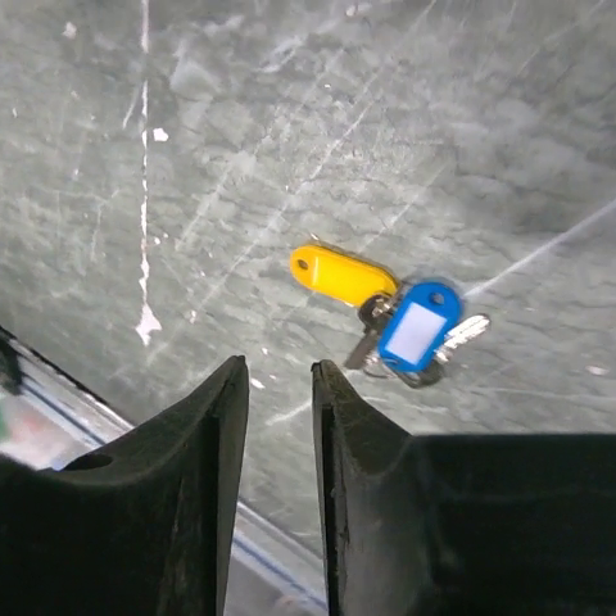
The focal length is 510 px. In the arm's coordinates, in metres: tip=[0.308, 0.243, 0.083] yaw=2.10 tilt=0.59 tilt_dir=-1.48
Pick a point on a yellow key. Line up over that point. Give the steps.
Yellow key: pixel (343, 275)
Spot straight below the gripper: (387, 253)
Gap right in the picture ≈ -0.017 m
Gap up in the picture ≈ -0.015 m
Picture right, in the arm's axes = (cos(yaw), sin(yaw)) = (cos(2.10), sin(2.10)) = (-0.505, 0.863)
Picture up, in the arm's axes = (-sin(yaw), cos(yaw)) = (-0.863, -0.505)
Move = gap right × picture right + gap up × picture up = -0.017 × (-0.505, 0.863) + (-0.015) × (-0.863, -0.505) = (0.022, -0.007) m
Target = tip + move = (0.308, 0.243) + (0.022, -0.007) = (0.330, 0.236) m
Distance to move = √(0.022² + (-0.007)²) = 0.023 m
Lined up already (within 0.02 m)? 0.023 ≥ 0.02, so no
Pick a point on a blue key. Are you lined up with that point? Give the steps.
Blue key: pixel (419, 327)
Spot straight below the gripper: (387, 253)
Gap right in the picture ≈ 0.019 m
Gap up in the picture ≈ -0.026 m
Picture right, in the arm's axes = (cos(yaw), sin(yaw)) = (cos(2.10), sin(2.10)) = (-0.505, 0.863)
Picture up, in the arm's axes = (-sin(yaw), cos(yaw)) = (-0.863, -0.505)
Move = gap right × picture right + gap up × picture up = 0.019 × (-0.505, 0.863) + (-0.026) × (-0.863, -0.505) = (0.013, 0.030) m
Target = tip + move = (0.308, 0.243) + (0.013, 0.030) = (0.321, 0.273) m
Distance to move = √(0.013² + 0.030²) = 0.033 m
Lined up (within 0.02 m)? 0.033 ≥ 0.02, so no
